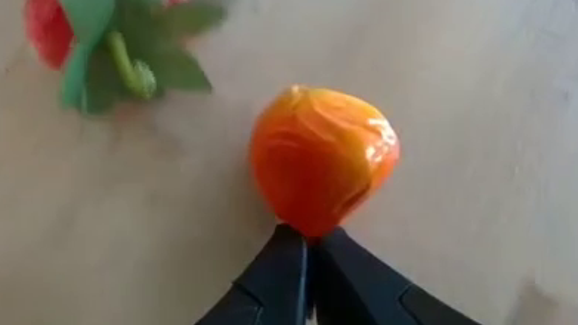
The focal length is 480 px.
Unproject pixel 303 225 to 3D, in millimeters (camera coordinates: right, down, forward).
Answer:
(3, 13, 99)

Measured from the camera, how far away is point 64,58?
93 millimetres

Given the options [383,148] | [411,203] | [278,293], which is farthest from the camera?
[411,203]

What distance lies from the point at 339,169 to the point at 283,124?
1.4cm

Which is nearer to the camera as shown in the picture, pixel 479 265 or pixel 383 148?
pixel 383 148

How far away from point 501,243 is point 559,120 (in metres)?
0.037

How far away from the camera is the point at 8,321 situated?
9.9cm

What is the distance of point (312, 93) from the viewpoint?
0.326ft

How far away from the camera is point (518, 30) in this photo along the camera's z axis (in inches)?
5.21

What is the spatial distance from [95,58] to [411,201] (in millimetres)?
78

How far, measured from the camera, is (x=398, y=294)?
71 millimetres

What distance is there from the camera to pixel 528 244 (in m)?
0.123

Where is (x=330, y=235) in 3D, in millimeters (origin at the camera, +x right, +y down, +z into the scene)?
(8, 15, 98)

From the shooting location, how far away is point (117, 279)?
10.4cm

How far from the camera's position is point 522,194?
0.410 feet

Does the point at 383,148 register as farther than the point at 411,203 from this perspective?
No

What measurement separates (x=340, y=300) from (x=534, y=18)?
0.334 ft

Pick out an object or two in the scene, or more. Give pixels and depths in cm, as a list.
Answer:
- small orange fruit [323, 158]: 9.3 cm
- red strawberry [98, 15]: 8.3 cm
